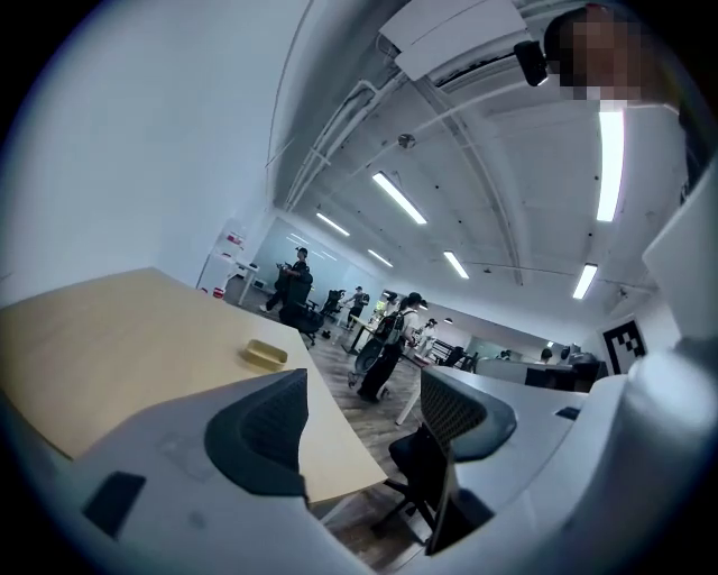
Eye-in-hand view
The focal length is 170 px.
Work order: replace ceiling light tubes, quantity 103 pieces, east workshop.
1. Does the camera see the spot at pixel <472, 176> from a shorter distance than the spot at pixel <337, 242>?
Yes.
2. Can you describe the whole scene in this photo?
A fisheye view shows a large room with white walls, a white ceiling and long bright lights. In front is a pale wooden table with a small yellow tray-like object on it, with dark gripper pads close to the camera. Several people stand farther back among office chairs and desks.
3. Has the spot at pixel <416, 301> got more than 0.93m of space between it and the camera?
Yes.
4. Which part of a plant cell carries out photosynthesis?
The chloroplast
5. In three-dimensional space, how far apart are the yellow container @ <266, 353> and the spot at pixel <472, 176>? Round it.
3.2m.
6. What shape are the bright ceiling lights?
Long, thin rectangles
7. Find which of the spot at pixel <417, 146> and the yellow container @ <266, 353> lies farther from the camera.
The spot at pixel <417, 146>.
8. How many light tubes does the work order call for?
103 pieces
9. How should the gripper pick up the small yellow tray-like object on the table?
Close the jaws gently on its opposite sides and lift it straight up, keeping it level.
